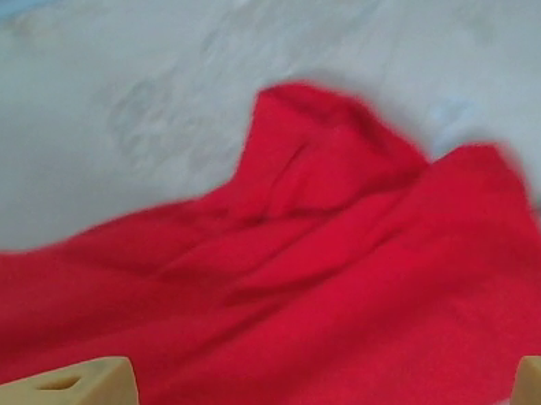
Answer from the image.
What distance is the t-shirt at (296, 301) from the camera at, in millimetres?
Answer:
Around 329 mm.
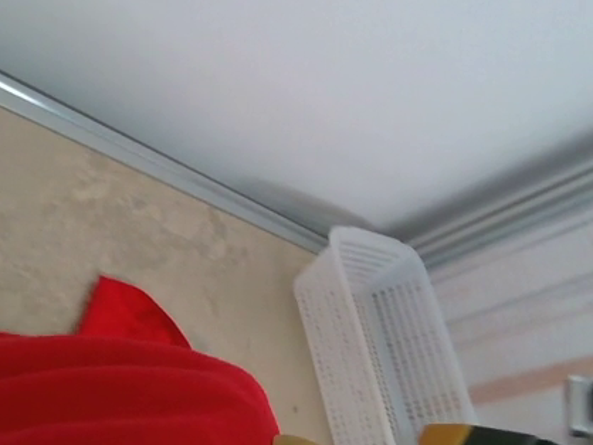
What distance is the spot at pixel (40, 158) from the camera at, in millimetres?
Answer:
Around 530 mm.
